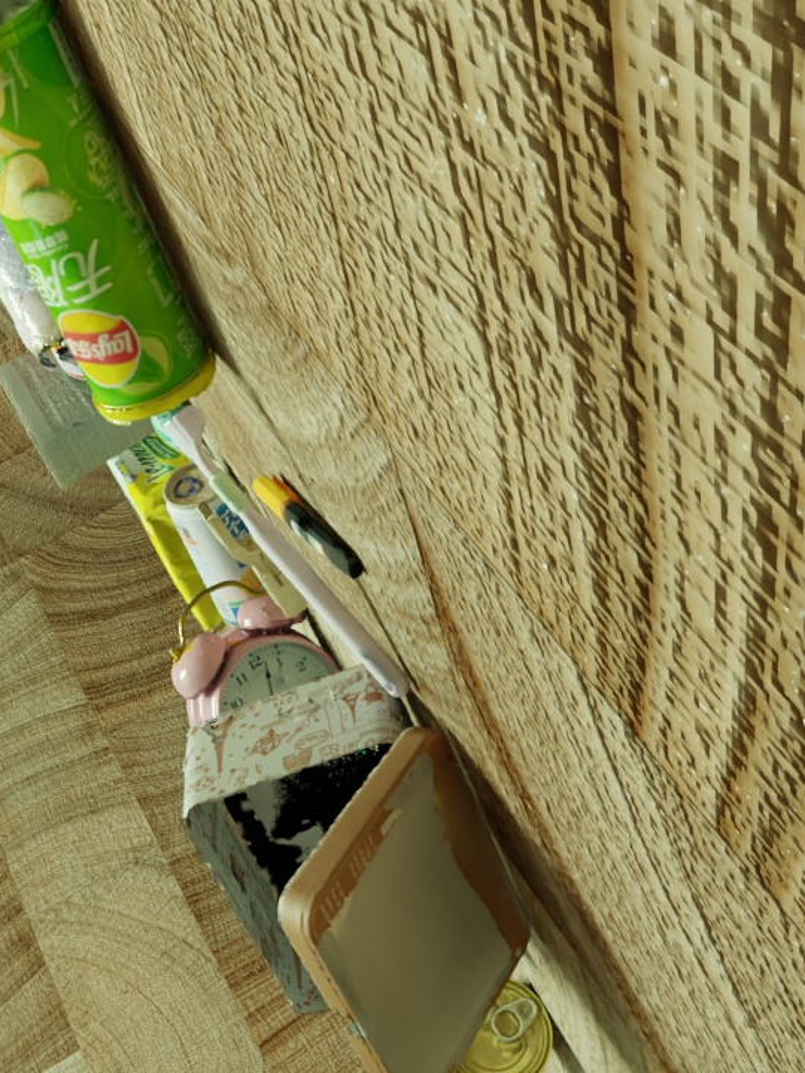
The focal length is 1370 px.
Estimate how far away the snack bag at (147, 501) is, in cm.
125.6
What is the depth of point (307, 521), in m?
0.71
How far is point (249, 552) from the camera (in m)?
0.92
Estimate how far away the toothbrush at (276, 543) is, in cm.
71.4
